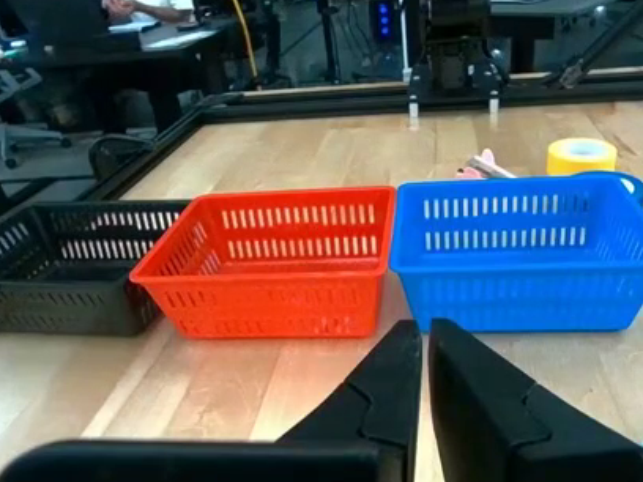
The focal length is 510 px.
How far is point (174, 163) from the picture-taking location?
651mm

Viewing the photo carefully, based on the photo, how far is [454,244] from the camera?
0.381m

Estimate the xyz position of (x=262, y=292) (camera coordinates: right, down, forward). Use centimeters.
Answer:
(-3.3, 3.0, 30.0)

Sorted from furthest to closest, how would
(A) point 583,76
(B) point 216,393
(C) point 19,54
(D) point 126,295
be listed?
(C) point 19,54 → (A) point 583,76 → (D) point 126,295 → (B) point 216,393

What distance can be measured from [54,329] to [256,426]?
6.89 inches

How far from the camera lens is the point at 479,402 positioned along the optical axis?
0.067m

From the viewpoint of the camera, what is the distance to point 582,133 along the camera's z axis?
0.567 meters

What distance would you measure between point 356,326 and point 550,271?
11.8cm

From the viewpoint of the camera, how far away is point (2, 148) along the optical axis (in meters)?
3.526

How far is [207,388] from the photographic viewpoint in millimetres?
302

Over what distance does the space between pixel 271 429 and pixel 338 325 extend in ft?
0.240

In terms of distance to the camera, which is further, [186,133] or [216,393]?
[186,133]

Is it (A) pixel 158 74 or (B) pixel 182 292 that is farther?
(A) pixel 158 74

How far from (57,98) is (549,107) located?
11.693 feet

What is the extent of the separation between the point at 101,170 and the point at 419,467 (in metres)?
0.554

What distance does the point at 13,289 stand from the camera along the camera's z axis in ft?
1.108

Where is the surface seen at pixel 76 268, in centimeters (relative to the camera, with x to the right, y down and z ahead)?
(-20.3, 2.3, 44.6)

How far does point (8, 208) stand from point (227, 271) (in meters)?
2.994

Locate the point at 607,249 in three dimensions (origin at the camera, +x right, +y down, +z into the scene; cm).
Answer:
(19.5, 0.6, 32.8)

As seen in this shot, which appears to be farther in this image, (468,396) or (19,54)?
(19,54)

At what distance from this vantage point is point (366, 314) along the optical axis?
0.991 feet

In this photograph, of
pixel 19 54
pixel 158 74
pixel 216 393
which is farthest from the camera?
pixel 158 74

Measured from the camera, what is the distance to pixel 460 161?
1.770ft
